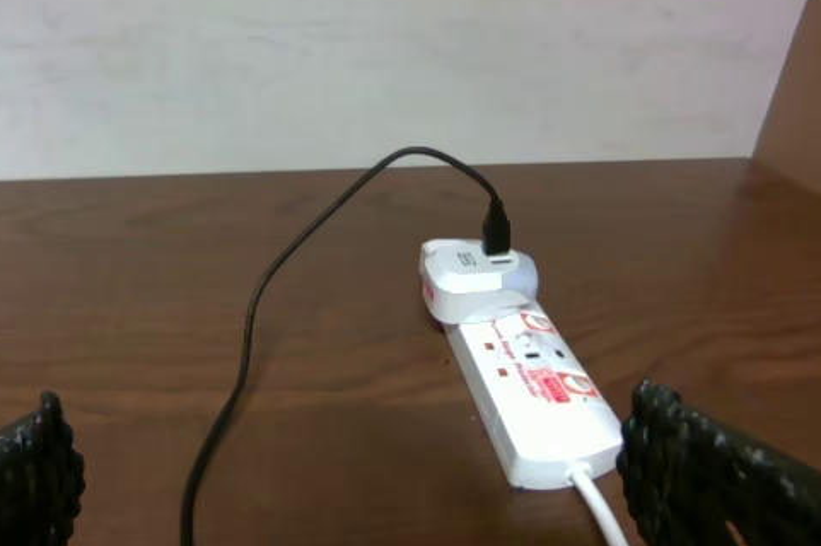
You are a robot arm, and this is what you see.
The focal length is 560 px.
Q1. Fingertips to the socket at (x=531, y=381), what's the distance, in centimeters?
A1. 24.4 cm.

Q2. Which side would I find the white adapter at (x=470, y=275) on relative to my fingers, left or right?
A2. Right.

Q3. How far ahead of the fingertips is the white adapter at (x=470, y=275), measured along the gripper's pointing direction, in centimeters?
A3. 23.4 cm.

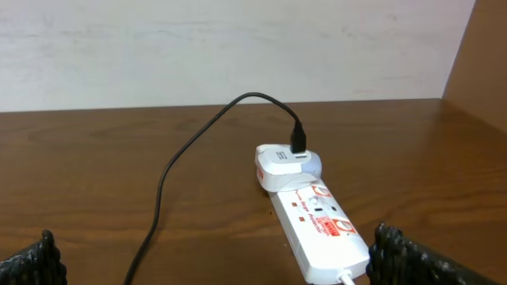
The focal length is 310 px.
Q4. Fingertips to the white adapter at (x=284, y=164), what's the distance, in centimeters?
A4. 26.2 cm.

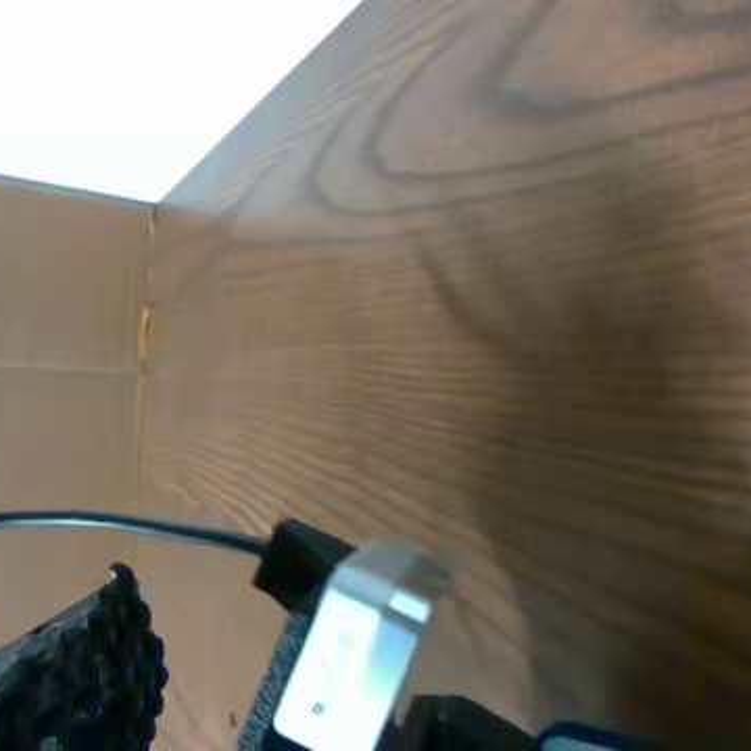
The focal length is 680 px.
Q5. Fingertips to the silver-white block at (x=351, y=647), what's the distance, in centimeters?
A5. 7.3 cm.

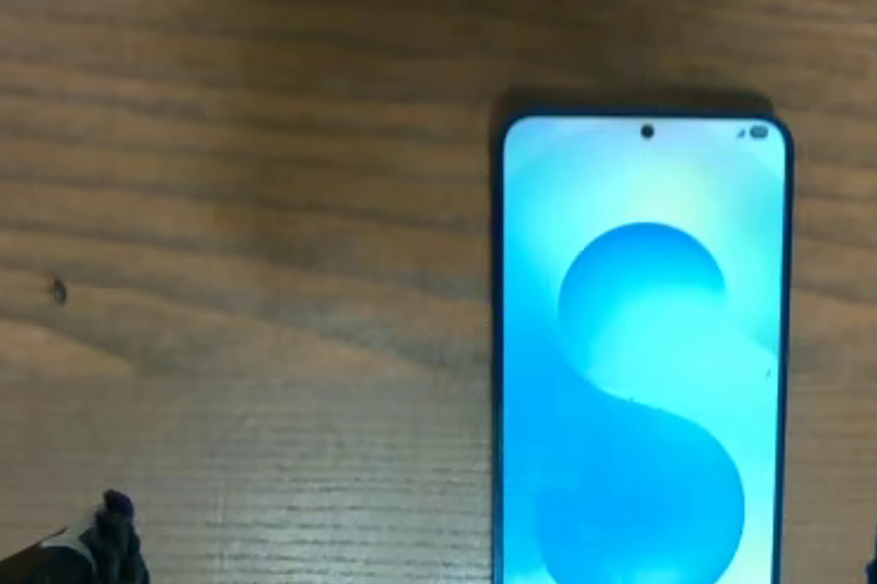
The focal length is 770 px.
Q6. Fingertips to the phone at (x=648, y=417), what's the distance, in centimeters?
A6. 10.6 cm.

